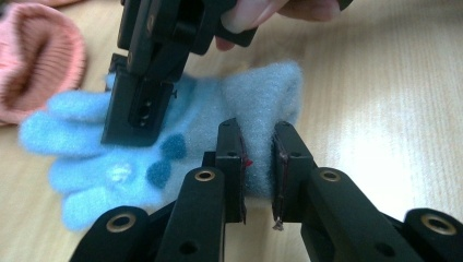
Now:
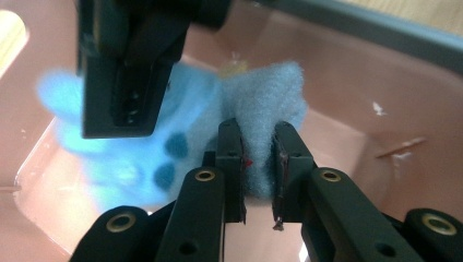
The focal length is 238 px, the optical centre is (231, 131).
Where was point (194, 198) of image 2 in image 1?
on the gripper
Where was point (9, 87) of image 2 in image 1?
out of view
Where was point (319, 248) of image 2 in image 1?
on the gripper
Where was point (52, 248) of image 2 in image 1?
out of view
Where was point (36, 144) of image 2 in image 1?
out of view
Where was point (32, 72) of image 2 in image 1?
out of view
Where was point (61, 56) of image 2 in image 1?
out of view
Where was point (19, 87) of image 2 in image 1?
out of view
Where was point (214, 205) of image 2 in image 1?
on the gripper
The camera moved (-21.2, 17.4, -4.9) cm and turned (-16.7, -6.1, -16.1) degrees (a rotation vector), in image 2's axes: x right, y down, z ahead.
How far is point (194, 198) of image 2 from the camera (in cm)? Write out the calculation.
Match in image 1: it moves with the camera, so can't triangulate
Depth by eye ≈ 5.9 cm
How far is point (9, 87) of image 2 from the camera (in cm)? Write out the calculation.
Match in image 1: out of view, so can't triangulate
Depth by eye ≈ 16.6 cm
